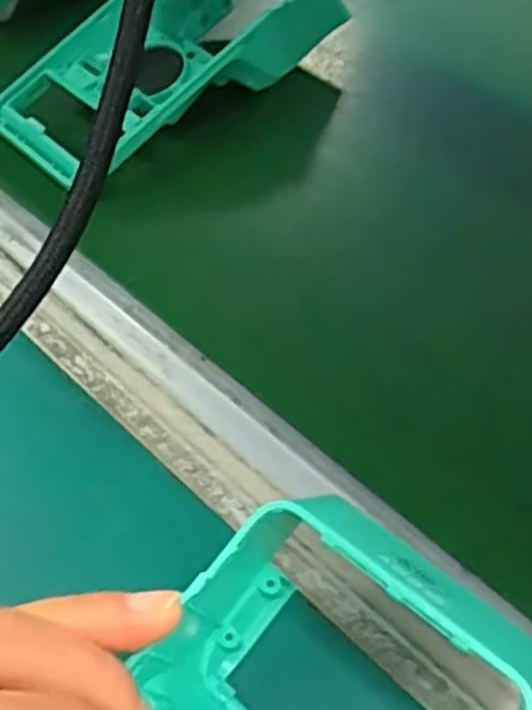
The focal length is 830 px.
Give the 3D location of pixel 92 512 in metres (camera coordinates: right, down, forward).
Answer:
(-0.059, 0.053, 0.280)

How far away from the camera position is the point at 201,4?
0.464m

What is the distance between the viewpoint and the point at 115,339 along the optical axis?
0.327 metres

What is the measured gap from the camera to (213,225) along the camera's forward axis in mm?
396

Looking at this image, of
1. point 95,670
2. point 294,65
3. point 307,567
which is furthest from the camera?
point 294,65

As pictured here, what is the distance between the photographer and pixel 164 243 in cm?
39.8

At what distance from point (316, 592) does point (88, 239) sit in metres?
0.197

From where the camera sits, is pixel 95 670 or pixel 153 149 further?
pixel 153 149

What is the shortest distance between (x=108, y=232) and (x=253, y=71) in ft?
0.375

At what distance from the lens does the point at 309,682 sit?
0.248m

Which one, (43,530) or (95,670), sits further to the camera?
(43,530)

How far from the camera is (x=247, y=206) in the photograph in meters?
0.391

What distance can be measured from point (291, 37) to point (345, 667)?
0.302 metres

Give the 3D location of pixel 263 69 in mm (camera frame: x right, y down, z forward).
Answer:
(-2, -144, 417)

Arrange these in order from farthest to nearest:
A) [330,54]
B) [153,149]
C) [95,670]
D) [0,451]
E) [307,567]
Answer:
[330,54], [153,149], [0,451], [307,567], [95,670]

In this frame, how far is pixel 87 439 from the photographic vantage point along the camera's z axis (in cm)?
29.9

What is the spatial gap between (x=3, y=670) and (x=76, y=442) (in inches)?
5.19

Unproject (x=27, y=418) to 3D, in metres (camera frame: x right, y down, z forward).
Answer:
(-0.089, 0.023, 0.307)

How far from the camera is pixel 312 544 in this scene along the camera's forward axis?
0.277 m

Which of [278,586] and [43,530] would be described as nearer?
[278,586]

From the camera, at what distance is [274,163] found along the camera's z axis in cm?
40.7

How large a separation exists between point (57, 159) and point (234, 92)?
0.106 m
